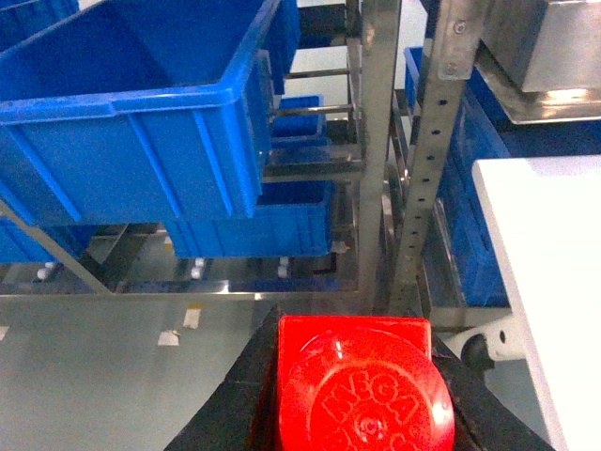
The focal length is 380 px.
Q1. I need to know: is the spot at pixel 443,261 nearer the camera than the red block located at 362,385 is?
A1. no

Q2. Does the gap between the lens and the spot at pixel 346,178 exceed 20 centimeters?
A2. yes

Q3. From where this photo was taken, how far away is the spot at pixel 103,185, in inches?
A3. 17

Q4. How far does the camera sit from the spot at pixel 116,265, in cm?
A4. 97

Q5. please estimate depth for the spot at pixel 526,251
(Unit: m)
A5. 0.36

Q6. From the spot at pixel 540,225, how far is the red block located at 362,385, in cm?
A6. 39

